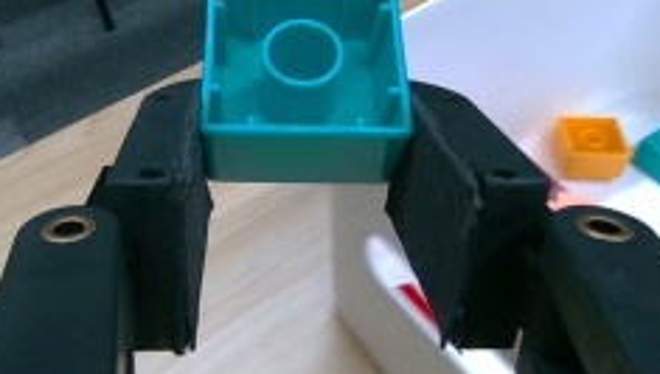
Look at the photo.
nearer the camera? pixel <484, 288> or pixel <310, 4>

pixel <484, 288>

Going by depth from the camera, is pixel <391, 97> the nearer one relative to pixel <310, 201>? (Y/N)

Y

What is the distance between the camera and pixel <605, 52> in centimetres? Leave out the unit.

35.5

If I drew a straight line from pixel <605, 52> to pixel <391, 97>, how long would it be in centimetres? Leave out the unit.

29.5

Calculate the distance from pixel <310, 201> to pixel <484, 288>. Measure in centimetres. Leave out the unit.

27.9

Depth of pixel <82, 116> from the viewer in centimetres? Leave out the unit.

136.5

